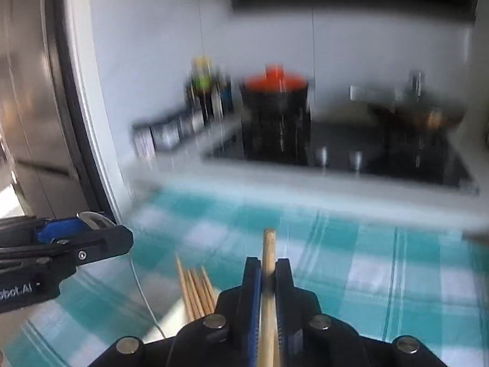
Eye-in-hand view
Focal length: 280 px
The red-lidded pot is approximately 200 mm in width.
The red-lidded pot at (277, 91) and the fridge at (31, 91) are 887 mm apart.
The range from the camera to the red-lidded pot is 763 mm.
